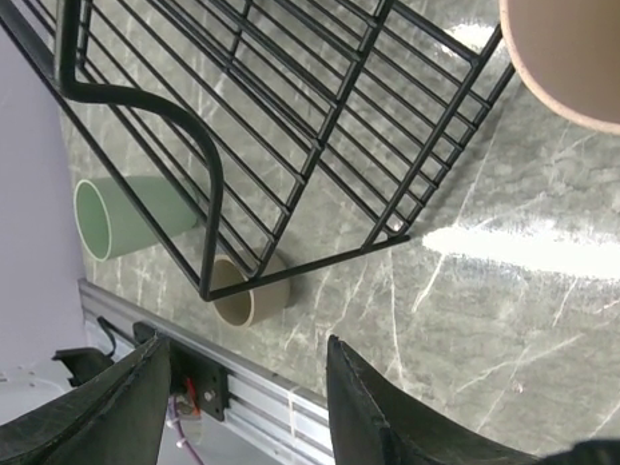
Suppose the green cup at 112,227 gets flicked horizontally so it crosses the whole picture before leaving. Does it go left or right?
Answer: Right
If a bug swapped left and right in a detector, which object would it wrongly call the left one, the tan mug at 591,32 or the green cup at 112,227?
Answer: The tan mug
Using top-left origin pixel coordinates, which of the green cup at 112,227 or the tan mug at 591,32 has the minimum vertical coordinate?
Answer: The tan mug
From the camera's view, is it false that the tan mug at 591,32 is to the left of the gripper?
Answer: Yes
